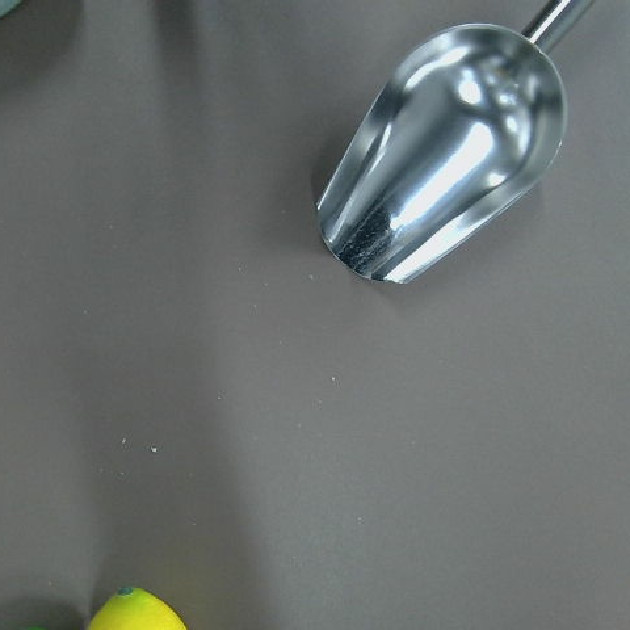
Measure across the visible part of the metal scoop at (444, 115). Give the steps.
True size ≈ 9.9 cm
Endpoints: (391, 79), (537, 179)
Size in the image = sqrt((537 - 391)^2 + (179 - 79)^2) = 177 px
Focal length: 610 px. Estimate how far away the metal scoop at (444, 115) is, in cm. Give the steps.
Depth = focal length * true size / size in the image = 610 * 9.9 / 177 = 34.1 cm
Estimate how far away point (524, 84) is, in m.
0.33
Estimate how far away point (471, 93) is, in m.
0.34
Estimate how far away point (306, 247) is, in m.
0.37
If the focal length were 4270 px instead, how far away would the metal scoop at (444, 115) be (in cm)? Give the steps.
Depth = focal length * true size / size in the image = 4270 * 9.9 / 177 = 238.8 cm
